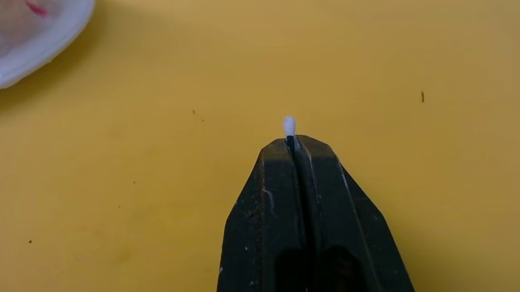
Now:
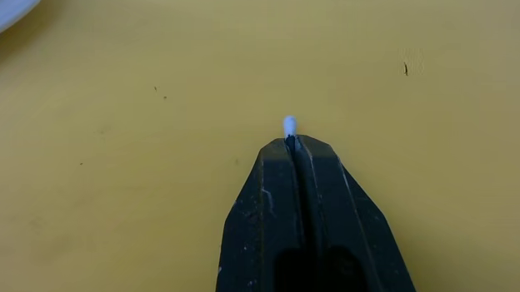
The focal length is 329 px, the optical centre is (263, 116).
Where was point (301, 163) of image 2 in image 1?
on the gripper
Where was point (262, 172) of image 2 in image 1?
on the gripper
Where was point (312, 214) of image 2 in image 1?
on the gripper
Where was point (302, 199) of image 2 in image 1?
on the gripper
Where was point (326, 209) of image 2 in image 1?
on the gripper
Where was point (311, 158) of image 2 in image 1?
on the gripper
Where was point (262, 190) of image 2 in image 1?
on the gripper
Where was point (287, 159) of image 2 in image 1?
on the gripper
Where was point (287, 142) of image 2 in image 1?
on the gripper
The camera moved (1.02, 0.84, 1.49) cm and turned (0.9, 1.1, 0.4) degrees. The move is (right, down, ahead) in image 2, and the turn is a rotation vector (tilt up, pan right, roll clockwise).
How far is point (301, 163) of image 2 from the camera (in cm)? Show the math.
In image 1: it moves with the camera, so can't triangulate
Estimated depth ≈ 7.9 cm
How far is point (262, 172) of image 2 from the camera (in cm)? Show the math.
In image 1: it moves with the camera, so can't triangulate
Estimated depth ≈ 7.4 cm
